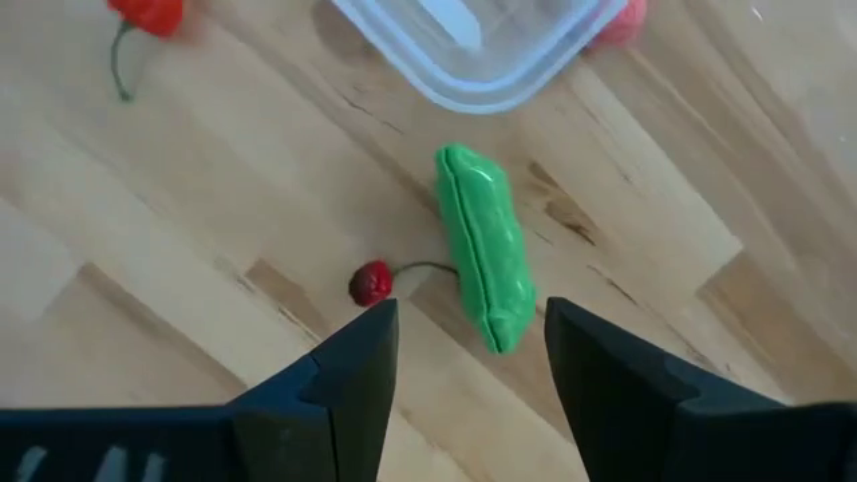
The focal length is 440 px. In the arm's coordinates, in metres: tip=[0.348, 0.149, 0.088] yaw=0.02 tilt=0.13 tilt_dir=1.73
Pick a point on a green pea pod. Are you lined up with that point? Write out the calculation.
Green pea pod: at (485, 251)
Spot straight below the gripper: (464, 247)
Error right in the image: about 0.008 m
Error up in the image: about -0.002 m
Image right, in the arm's axes = (cos(yaw), sin(yaw)) = (cos(0.02), sin(0.02)) = (1.000, 0.020)
Image up, in the arm's axes = (-sin(yaw), cos(yaw)) = (-0.020, 1.000)
Move = error right * image right + error up * image up = 0.008 * (1.000, 0.020) + (-0.002) * (-0.020, 1.000) = (0.008, -0.002) m
New position = tip + move = (0.348, 0.149) + (0.008, -0.002) = (0.356, 0.147) m
Length of the move = sqrt(0.008^2 + (-0.002)^2) = 0.008 m
Lined up (within 0.02 m)? 0.008 < 0.02, so yes
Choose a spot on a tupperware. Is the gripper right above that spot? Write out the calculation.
Tupperware: at (496, 55)
Spot straight below the gripper: (464, 247)
Error right in the image: about 0.013 m
Error up in the image: about 0.078 m
Image right, in the arm's axes = (cos(yaw), sin(yaw)) = (cos(0.02), sin(0.02)) = (1.000, 0.020)
Image up, in the arm's axes = (-sin(yaw), cos(yaw)) = (-0.020, 1.000)
Move = error right * image right + error up * image up = 0.013 * (1.000, 0.020) + 0.078 * (-0.020, 1.000) = (0.011, 0.078) m
New position = tip + move = (0.348, 0.149) + (0.011, 0.078) = (0.359, 0.227) m
Length of the move = sqrt(0.011^2 + 0.078^2) = 0.079 m
Lined up (within 0.02 m)? 0.079 >= 0.02, so no
